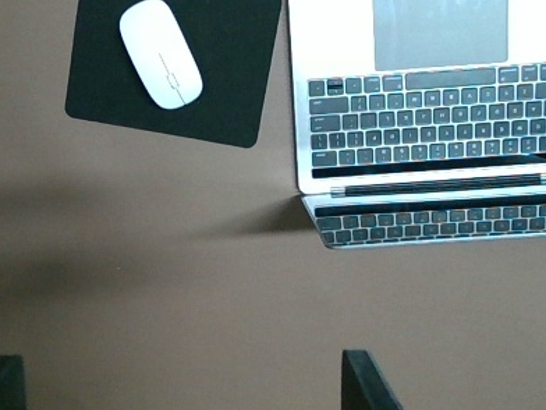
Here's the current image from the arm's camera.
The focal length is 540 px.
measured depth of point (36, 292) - 23.2 in
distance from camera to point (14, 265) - 22.9 in
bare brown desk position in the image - (119, 239)
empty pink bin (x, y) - not in view
